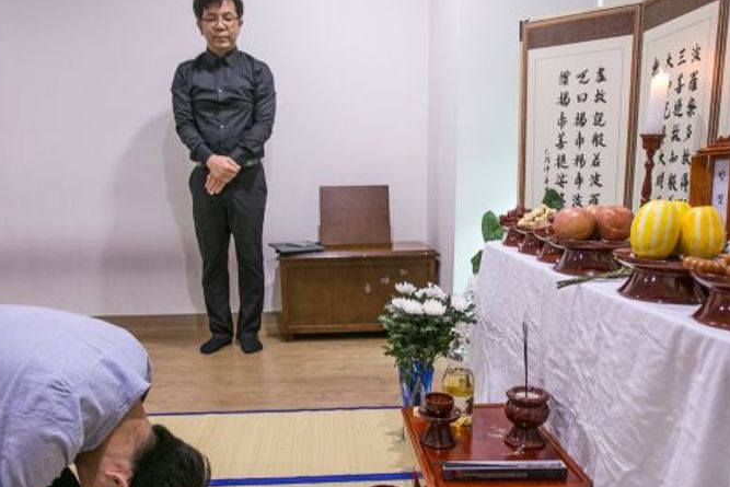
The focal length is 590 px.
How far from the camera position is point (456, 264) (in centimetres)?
334

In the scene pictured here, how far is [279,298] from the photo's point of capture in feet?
12.6

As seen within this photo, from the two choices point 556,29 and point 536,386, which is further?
point 556,29

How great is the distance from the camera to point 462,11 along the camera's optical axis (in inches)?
126

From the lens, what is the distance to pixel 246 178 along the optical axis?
11.1 feet

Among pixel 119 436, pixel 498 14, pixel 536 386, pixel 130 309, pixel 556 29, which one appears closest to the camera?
pixel 119 436

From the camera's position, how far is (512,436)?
142 cm

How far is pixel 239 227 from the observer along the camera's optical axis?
11.1ft

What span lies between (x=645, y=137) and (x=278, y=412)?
5.47ft

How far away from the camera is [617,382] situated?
118 centimetres

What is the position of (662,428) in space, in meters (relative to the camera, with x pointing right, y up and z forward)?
(0.54, -0.34, 1.04)

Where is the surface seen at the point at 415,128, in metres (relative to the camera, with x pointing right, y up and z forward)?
(0.32, 0.72, 3.89)

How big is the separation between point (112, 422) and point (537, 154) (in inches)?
77.5

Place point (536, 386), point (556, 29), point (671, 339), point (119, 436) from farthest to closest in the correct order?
1. point (556, 29)
2. point (536, 386)
3. point (119, 436)
4. point (671, 339)

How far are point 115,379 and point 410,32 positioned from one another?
3.17 m

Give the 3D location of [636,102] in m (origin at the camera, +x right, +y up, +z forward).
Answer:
(0.99, 0.50, 2.22)

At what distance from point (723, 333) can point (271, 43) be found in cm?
332

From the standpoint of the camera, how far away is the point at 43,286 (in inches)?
148

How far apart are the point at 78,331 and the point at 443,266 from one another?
2.53m

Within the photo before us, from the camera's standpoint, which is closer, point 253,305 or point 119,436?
point 119,436

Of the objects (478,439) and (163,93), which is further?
(163,93)

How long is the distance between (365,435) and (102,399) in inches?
47.0

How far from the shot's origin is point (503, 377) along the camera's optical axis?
195 cm
